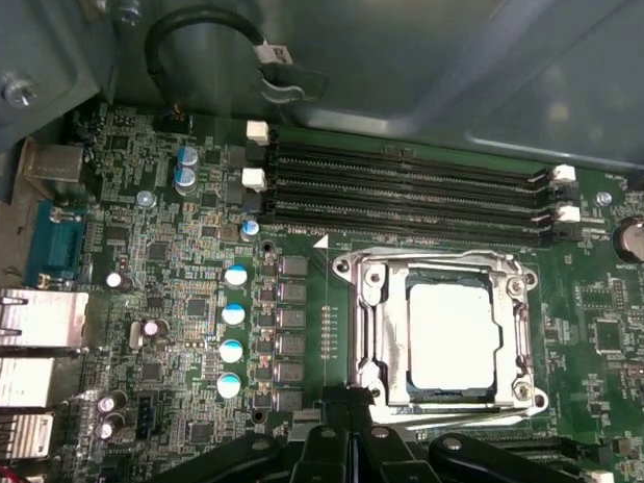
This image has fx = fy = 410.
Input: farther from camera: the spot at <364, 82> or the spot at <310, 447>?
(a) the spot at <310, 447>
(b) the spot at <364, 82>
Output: b
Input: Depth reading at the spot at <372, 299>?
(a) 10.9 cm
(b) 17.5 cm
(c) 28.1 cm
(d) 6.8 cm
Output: b
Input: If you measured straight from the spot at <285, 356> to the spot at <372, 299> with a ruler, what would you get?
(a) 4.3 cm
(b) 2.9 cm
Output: a
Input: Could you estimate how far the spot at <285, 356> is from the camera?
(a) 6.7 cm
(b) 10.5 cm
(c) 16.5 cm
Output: c
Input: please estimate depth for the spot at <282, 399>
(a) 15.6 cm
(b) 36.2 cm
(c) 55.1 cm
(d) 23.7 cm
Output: a
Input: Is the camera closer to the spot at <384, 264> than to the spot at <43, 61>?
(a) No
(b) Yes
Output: a
